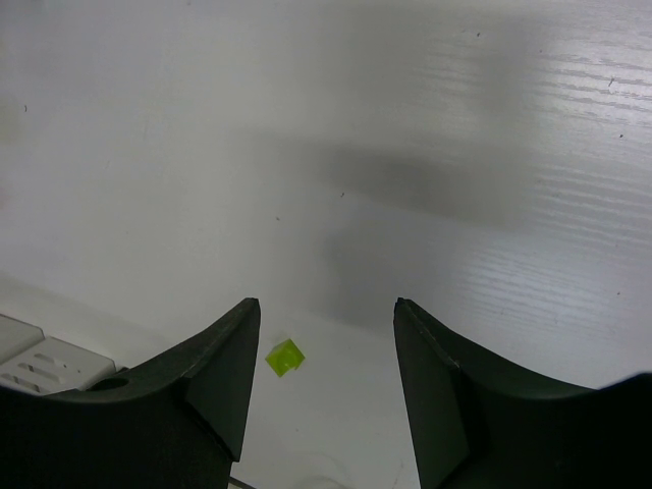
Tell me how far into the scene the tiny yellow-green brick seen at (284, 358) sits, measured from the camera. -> 246mm.
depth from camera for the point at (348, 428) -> 259mm.
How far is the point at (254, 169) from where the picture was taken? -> 214mm.
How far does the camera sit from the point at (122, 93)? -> 227mm.
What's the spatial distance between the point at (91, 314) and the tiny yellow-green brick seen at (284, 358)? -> 178mm.
